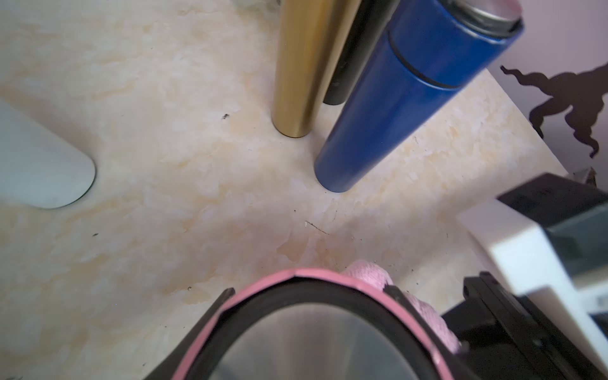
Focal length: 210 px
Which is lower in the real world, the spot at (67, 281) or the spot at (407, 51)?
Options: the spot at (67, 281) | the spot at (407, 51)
the spot at (67, 281)
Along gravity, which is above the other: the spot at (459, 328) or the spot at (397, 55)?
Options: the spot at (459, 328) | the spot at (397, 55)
the spot at (397, 55)
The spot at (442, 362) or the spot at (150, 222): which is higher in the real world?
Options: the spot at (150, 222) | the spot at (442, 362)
the spot at (442, 362)
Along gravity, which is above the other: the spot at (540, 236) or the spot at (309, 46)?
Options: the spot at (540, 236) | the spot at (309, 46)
the spot at (540, 236)
